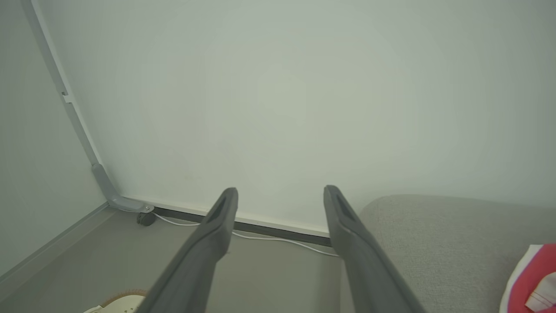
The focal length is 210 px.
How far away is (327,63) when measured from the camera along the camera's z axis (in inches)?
19.60

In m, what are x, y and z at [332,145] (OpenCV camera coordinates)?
(0.156, -0.076, 0.599)

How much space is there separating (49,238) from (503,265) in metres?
1.191

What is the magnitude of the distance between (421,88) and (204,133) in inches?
23.67

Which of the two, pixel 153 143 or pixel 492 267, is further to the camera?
pixel 153 143

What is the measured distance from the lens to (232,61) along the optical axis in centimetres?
55.1

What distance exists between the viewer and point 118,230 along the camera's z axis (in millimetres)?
874

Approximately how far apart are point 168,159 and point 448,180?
2.938 ft

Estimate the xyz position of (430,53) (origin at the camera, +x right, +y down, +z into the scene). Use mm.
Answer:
(325, -250, 433)

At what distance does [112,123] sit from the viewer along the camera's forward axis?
0.759m

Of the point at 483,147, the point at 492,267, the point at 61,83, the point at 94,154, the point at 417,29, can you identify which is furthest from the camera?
the point at 94,154

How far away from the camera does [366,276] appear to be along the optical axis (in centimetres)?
6.2

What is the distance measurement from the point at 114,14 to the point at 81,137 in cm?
47.2

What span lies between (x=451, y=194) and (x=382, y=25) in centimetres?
47.7

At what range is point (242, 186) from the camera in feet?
2.500

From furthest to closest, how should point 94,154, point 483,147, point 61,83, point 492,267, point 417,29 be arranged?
point 94,154
point 61,83
point 483,147
point 417,29
point 492,267

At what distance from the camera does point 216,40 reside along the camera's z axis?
53.4 cm

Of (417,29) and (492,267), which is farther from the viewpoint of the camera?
(417,29)

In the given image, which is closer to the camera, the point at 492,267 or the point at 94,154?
the point at 492,267

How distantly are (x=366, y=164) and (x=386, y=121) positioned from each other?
127 millimetres

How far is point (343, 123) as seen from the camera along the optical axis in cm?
55.9

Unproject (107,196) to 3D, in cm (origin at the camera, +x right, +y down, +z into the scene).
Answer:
(-72.3, 10.3, 90.0)

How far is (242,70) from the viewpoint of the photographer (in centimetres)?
55.6
